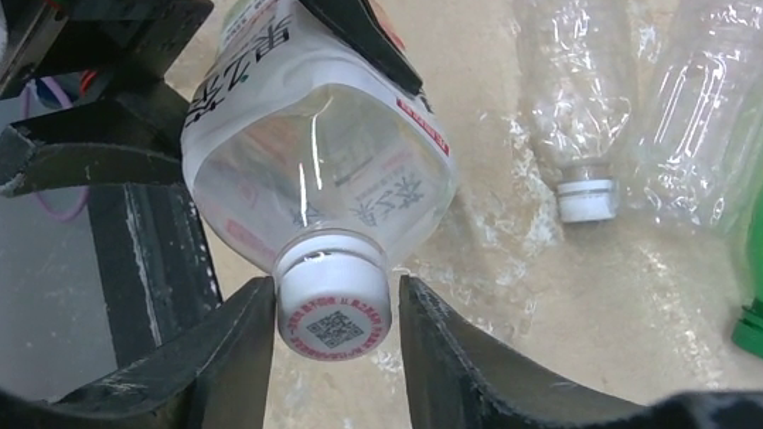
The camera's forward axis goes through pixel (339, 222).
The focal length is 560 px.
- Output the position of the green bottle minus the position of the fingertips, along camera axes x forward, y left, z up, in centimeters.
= [12.4, -20.9, -3.7]
